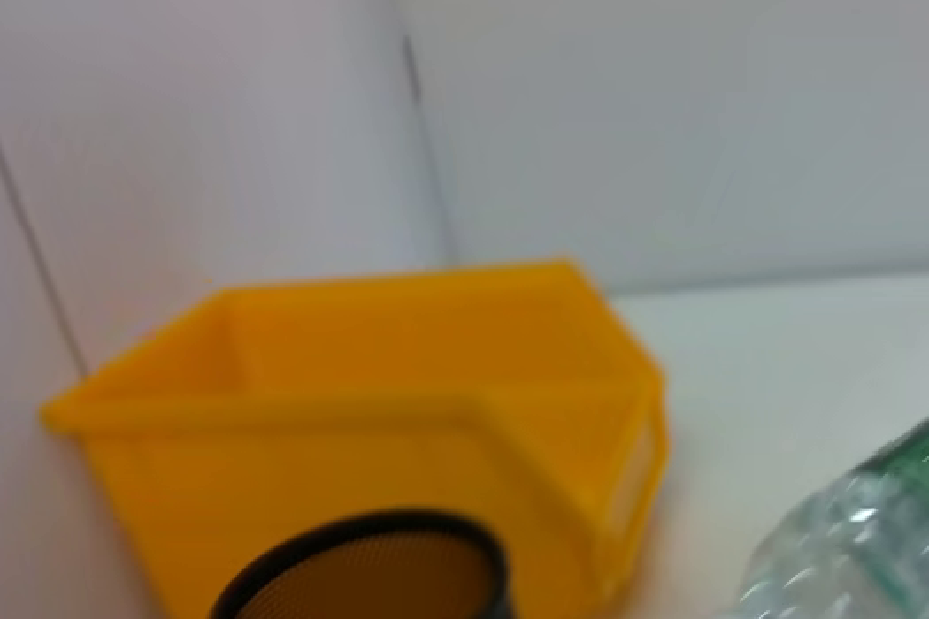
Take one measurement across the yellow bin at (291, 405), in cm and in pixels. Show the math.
Physical size ≈ 23.1 cm
Edge pixels: (103, 484), (666, 438)
Size in the image = √((666 − 103)² + (484 − 438)²) = 565 px
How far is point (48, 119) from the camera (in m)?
0.423
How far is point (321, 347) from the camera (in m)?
0.505
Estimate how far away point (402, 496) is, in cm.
38.9
